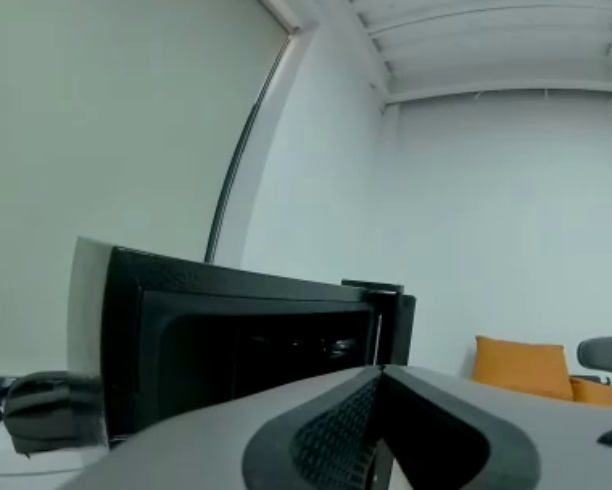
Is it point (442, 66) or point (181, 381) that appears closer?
point (181, 381)

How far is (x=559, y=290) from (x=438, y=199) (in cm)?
101.4

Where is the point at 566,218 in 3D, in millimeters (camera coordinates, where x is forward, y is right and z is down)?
(931, 1548, -182)

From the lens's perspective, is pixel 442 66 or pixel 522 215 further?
pixel 442 66

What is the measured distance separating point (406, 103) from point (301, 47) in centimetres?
113.9

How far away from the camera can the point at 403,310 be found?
0.353 meters

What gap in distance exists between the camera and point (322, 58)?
1.309 m

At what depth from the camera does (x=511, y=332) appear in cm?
103.6

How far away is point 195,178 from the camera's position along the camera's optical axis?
1110mm

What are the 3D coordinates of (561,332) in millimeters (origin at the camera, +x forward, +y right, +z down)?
(834, 1399, 519)

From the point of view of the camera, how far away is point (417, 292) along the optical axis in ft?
4.854

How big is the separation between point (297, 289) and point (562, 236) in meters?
1.675

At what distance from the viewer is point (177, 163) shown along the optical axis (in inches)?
40.89

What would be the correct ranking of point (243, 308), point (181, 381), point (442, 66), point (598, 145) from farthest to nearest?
point (442, 66) > point (598, 145) > point (181, 381) > point (243, 308)

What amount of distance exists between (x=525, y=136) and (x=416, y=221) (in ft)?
3.465

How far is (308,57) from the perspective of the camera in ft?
4.001

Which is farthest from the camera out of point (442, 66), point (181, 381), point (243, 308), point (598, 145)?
point (442, 66)

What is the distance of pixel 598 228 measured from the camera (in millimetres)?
777

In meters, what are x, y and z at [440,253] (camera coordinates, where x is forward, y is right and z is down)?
(1.435, 0.878, 0.058)

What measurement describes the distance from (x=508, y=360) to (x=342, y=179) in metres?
1.450

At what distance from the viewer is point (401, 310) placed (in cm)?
35.3

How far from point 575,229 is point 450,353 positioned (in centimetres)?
114.0

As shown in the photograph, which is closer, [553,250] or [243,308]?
[243,308]
